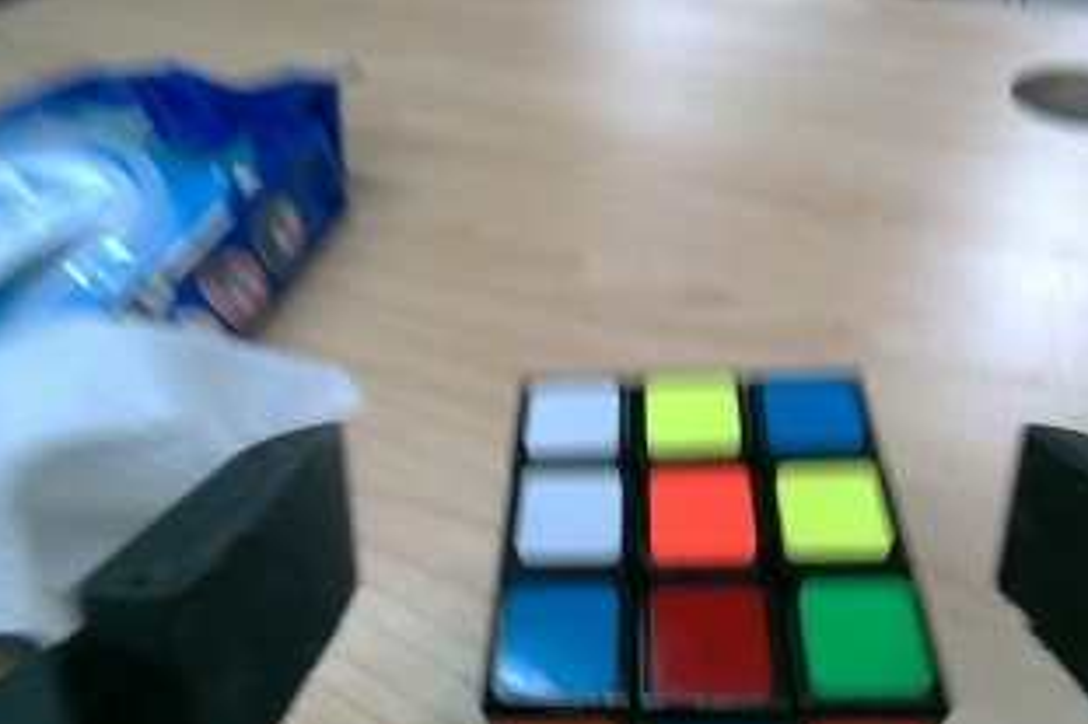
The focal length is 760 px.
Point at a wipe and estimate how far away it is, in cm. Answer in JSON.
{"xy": [61, 424], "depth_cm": 14.1}
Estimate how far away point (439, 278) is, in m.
0.245
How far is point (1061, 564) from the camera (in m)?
0.084
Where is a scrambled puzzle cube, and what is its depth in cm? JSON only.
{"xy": [715, 694], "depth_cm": 8.9}
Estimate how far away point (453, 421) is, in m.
0.203
